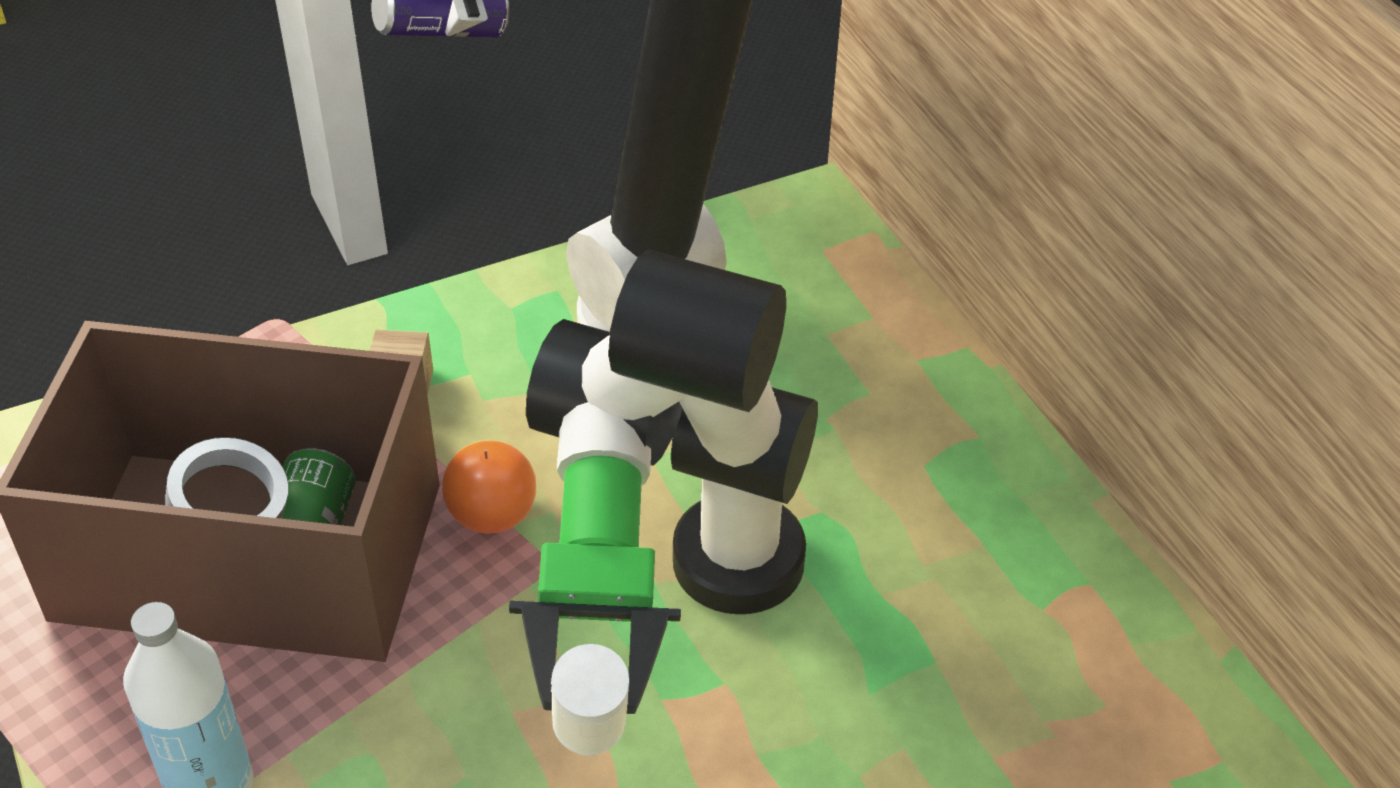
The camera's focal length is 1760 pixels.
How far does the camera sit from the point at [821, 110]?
3.53 meters.
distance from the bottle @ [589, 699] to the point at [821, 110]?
2.51 meters.
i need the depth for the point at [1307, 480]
1.36 meters.
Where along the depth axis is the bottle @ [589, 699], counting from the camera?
1.16 meters.
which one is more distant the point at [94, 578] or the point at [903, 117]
The point at [903, 117].
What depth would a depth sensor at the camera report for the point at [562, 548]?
1.25 meters.
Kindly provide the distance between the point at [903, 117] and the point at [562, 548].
0.73 meters.
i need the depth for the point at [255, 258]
3.19 meters.
